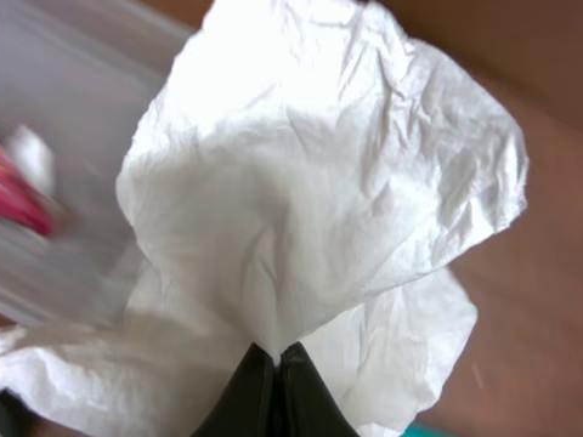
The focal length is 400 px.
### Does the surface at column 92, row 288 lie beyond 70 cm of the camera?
no

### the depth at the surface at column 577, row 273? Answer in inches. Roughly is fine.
It's roughly 13 in from the lens.

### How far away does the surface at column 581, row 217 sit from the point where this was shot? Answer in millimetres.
I'd say 339 mm.

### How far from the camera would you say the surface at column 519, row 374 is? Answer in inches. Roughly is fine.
About 12 in from the camera.

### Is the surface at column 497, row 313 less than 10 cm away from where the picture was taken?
no

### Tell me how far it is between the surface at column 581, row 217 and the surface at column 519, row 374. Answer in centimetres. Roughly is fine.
It's about 14 cm.

